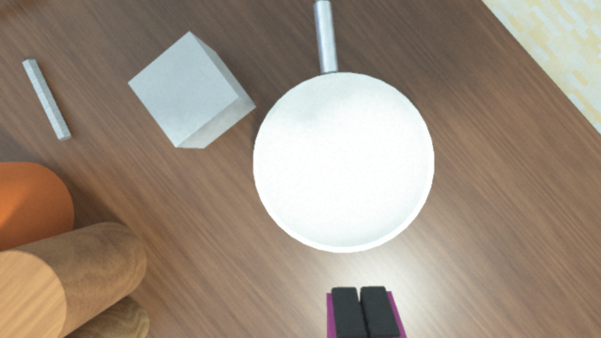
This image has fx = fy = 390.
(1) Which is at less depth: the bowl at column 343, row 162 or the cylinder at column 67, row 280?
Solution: cylinder
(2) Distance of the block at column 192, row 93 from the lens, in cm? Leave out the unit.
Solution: 23
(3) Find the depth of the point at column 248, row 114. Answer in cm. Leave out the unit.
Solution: 27
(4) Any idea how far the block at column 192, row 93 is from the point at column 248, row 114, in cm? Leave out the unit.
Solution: 5
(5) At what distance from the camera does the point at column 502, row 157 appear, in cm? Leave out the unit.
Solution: 26
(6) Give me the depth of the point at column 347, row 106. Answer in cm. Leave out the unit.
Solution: 26
